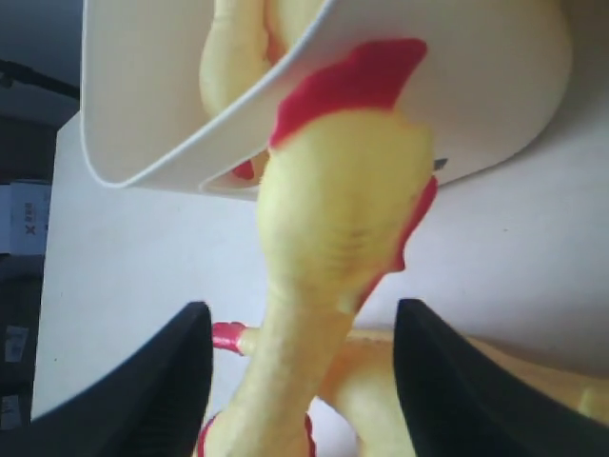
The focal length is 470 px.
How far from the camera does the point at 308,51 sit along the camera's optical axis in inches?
4.52

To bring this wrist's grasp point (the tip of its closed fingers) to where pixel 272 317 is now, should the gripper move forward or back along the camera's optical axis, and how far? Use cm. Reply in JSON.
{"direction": "forward", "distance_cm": 2.1}

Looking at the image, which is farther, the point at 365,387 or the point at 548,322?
the point at 548,322

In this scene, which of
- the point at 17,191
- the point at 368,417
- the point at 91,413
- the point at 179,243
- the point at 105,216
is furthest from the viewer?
the point at 17,191

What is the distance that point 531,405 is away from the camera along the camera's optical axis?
0.07m

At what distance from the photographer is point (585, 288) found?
19.3 cm

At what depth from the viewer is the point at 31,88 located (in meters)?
0.83

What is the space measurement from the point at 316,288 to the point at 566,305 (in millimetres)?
126

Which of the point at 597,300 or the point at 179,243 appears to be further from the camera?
the point at 179,243

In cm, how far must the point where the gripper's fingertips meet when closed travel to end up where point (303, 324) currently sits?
1.8

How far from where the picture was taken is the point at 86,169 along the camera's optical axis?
0.64m

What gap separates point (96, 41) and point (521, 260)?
22.9 centimetres

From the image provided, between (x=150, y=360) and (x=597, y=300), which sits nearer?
(x=150, y=360)

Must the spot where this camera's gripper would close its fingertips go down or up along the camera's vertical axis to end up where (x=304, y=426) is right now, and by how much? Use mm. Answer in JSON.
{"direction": "down", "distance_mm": 45}

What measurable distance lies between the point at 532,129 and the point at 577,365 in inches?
3.91

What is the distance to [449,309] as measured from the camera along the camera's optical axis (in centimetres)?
23.1

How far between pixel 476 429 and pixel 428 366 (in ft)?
0.08

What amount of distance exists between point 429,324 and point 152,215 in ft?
1.36

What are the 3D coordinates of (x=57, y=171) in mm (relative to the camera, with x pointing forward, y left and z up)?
(729, 378, 56)

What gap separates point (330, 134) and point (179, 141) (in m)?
0.14

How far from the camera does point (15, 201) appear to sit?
4.459 ft

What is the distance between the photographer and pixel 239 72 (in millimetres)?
235

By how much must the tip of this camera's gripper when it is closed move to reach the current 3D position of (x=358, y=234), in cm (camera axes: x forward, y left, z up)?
(0.2, -1.5, 2.5)

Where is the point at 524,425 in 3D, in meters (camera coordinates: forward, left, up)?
(0.064, -0.030, -0.029)

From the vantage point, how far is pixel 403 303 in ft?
0.36

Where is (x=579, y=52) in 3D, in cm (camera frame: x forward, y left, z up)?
(20.9, -12.2, 6.9)

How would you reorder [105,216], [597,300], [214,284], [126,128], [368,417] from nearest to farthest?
[368,417], [597,300], [126,128], [214,284], [105,216]
